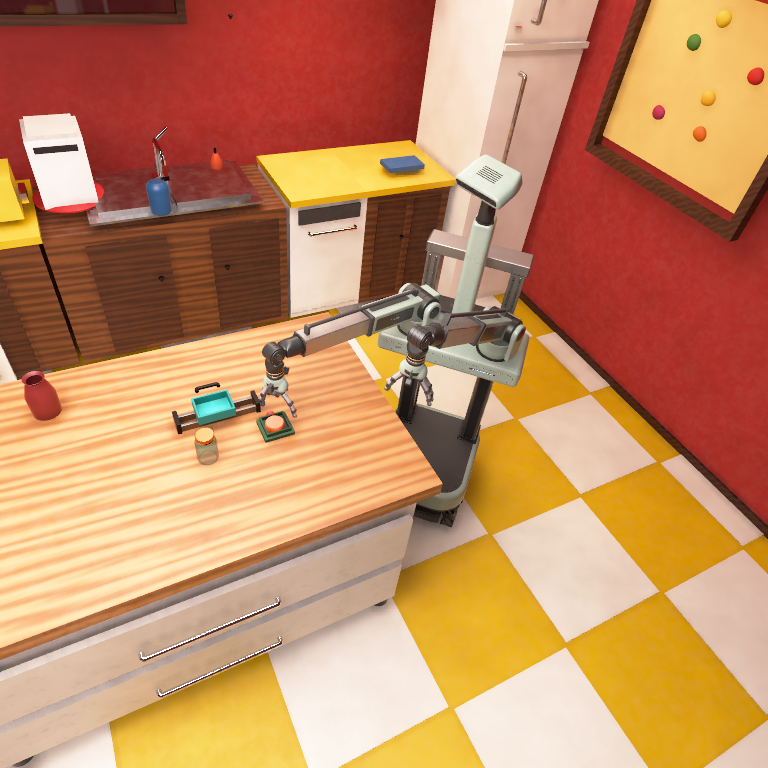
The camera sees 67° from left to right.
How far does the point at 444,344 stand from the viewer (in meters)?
1.853

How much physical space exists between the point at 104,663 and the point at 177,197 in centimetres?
231.4

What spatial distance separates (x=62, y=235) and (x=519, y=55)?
257.6cm

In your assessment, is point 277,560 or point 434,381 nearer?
point 277,560

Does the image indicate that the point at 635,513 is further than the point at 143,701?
Yes

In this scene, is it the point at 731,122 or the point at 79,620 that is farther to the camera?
the point at 731,122

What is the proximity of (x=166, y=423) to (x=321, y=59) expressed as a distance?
292.2cm

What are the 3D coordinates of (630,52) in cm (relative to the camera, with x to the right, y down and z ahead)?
(127.7, -171.8, 303.1)

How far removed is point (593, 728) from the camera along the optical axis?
235.1 cm

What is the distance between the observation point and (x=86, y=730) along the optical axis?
6.691 feet

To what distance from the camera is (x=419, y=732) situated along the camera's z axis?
2.281m

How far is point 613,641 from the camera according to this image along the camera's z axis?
2622 mm

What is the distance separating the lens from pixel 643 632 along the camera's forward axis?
2.666m

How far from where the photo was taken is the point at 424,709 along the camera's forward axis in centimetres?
233.6

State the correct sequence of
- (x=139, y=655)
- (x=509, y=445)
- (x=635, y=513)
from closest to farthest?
(x=139, y=655) < (x=635, y=513) < (x=509, y=445)

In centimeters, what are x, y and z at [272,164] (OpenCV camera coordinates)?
(-69.4, -136.7, 364.2)

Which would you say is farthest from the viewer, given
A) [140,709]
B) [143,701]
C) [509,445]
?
[509,445]

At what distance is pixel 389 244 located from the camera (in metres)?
3.881

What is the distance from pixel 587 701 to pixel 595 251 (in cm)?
254.9

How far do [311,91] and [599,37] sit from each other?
183.3cm

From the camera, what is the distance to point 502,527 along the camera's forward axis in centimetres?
298.8

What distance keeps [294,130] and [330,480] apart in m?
3.026

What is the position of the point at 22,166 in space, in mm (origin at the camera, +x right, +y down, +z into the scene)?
(-2152, -1295, 3482)
